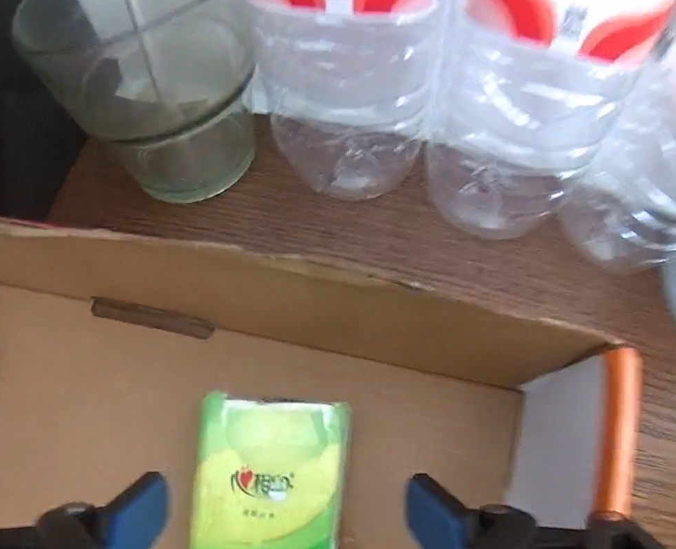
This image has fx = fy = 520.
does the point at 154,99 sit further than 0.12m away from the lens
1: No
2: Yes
2
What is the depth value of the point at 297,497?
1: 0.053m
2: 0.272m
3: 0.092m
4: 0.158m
4
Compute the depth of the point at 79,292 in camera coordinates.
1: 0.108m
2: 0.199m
2
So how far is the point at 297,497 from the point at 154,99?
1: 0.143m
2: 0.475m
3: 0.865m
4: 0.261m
1
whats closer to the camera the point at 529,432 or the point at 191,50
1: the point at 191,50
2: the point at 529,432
1
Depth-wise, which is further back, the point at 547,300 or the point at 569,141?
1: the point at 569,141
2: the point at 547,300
2
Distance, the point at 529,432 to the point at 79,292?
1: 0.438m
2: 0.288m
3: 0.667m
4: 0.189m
4
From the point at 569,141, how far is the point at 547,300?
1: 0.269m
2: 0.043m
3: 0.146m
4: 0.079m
4
